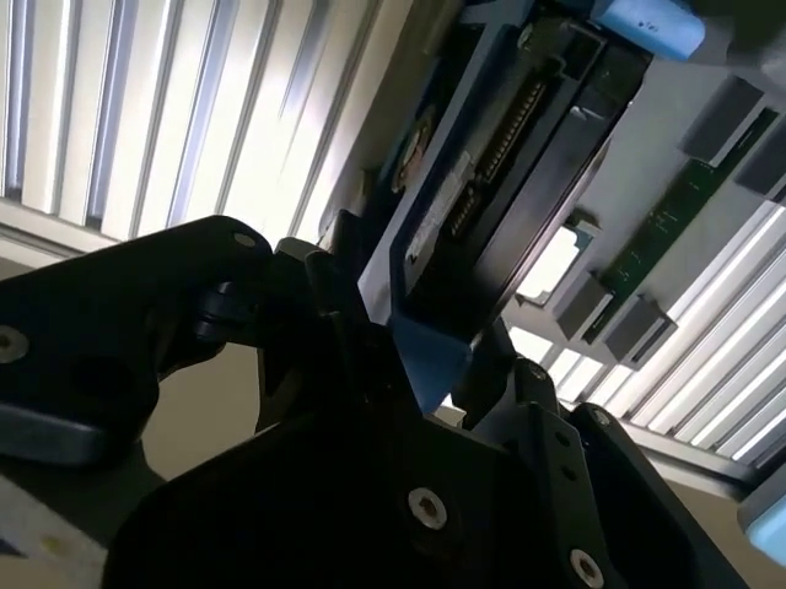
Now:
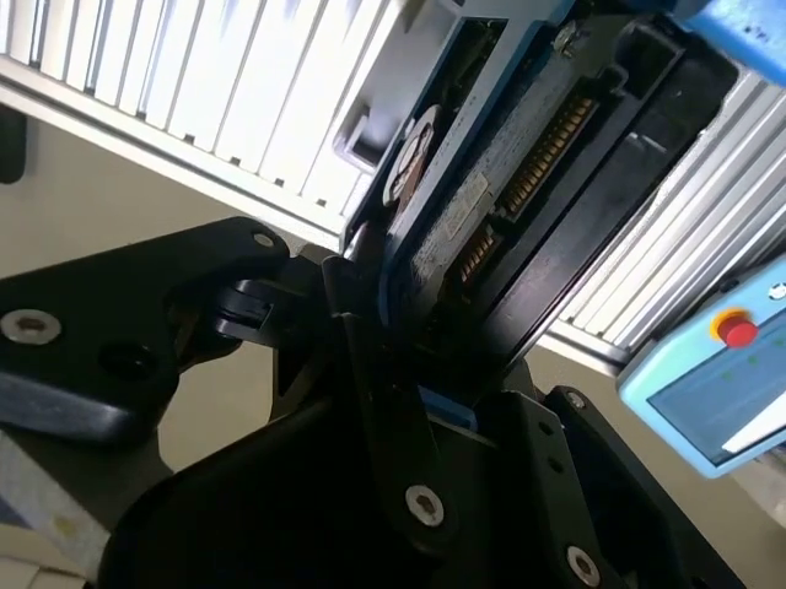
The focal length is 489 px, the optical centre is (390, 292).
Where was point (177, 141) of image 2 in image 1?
[72, 230]
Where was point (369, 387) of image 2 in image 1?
on the gripper
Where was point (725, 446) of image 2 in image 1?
out of view
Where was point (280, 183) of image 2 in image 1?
hidden
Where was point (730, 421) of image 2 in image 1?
out of view
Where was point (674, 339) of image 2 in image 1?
out of view
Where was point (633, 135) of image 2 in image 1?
moved
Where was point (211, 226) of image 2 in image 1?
on the gripper
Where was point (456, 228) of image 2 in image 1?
moved
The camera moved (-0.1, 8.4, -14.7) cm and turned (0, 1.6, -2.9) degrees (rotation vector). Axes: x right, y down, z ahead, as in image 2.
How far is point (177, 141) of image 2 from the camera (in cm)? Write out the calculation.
Same point in image 1: (72, 230)
Lens distortion: small
With the camera's turn undone = (72, 230) rotated by (0, -1.6, 2.9) degrees = (56, 212)
Shift in x = 56 − 177 = -121 px
Pixels from centre = 56 − 390 = -334 px
Depth = (focal length × move right − pixels from centre × move ahead) / shift = (489 × (-0.1) − (-334) × (-14.7)) / (-121) = (-48.9 − 4909.8) / (-121) = -4958.7 / (-121) = 41.0 cm
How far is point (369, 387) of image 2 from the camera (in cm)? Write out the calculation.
Same point in image 1: it moves with the camera, so can't triangulate
Depth by eye ≈ 8.3 cm
